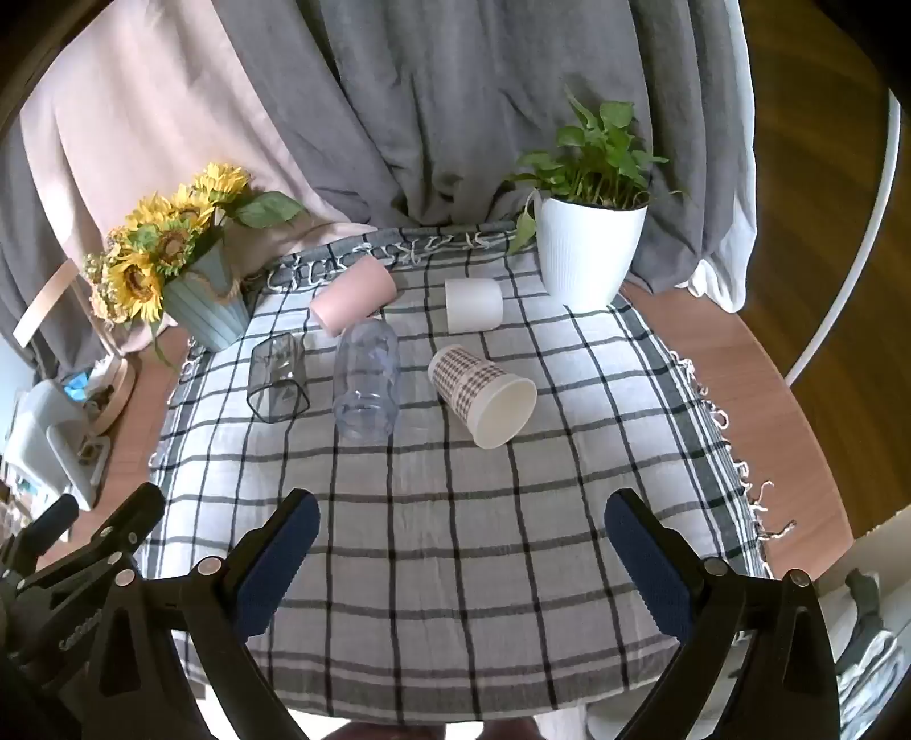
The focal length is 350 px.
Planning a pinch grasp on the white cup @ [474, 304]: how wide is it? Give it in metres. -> I'd put it at 0.066 m.
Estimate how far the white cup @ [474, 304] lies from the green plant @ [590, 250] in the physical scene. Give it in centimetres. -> Around 14.9 cm, point to point.
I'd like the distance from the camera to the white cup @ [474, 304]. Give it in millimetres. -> I'd estimate 385 mm.
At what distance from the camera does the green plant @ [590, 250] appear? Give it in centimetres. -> The depth is 35.8 cm.
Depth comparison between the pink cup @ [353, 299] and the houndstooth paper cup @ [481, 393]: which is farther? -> I think the pink cup.
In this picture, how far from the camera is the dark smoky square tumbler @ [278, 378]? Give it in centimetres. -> Close to 33.7 cm.
